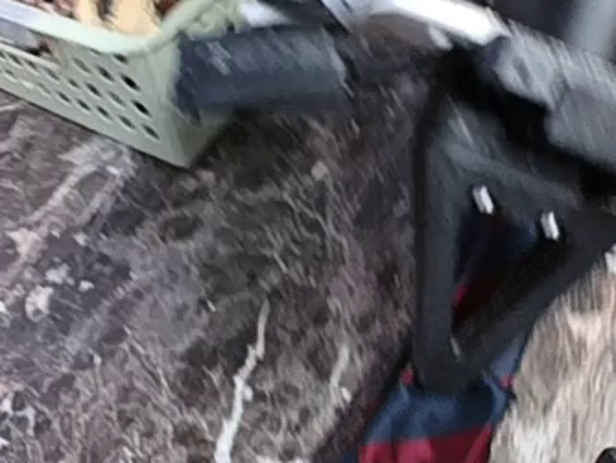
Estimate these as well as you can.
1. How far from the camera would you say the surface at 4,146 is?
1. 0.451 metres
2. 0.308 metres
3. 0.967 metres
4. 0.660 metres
2
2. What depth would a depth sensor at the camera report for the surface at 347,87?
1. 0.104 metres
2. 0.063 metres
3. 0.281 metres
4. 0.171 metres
4
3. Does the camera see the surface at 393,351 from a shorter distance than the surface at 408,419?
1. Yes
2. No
2
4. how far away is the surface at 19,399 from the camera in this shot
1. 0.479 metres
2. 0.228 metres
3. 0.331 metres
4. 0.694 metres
2
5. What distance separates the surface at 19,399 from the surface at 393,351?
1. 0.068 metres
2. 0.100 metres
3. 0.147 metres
3
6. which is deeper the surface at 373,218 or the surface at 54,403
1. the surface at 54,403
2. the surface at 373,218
2
